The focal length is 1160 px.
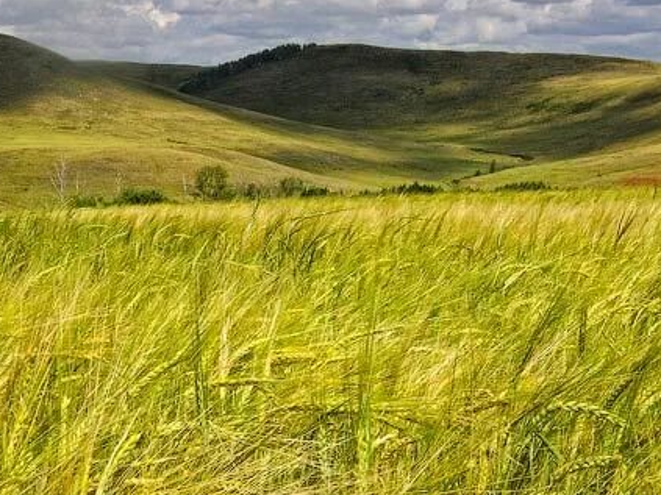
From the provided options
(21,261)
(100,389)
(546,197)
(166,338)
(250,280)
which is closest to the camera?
(100,389)

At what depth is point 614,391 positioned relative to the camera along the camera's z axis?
2433mm

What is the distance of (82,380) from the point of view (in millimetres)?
2500

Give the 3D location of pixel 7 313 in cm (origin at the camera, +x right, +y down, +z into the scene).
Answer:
(-82, 16, 287)

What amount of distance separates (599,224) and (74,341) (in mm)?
5678

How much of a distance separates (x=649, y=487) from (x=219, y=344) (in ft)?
3.78

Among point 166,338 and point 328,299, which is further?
point 328,299

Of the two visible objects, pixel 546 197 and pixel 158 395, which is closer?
pixel 158 395

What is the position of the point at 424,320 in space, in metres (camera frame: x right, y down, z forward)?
(0.25, 0.20, 3.11)

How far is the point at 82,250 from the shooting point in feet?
19.5

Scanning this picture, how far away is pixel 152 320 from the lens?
294 cm

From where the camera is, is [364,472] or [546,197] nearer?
[364,472]

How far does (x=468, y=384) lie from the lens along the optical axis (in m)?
2.36

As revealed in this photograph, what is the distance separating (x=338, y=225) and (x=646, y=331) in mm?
4794

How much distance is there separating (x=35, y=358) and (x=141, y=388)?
0.74ft

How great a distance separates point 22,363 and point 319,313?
1480mm

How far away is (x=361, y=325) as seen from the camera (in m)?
3.04

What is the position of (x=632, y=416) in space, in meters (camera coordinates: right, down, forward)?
(0.56, 0.32, 2.23)

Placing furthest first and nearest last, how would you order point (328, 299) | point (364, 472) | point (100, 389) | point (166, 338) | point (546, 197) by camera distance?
point (546, 197)
point (328, 299)
point (166, 338)
point (100, 389)
point (364, 472)

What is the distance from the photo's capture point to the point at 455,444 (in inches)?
76.2

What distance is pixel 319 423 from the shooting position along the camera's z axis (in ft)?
7.32

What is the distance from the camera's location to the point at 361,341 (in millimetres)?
2709

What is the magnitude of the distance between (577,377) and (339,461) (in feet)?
1.58
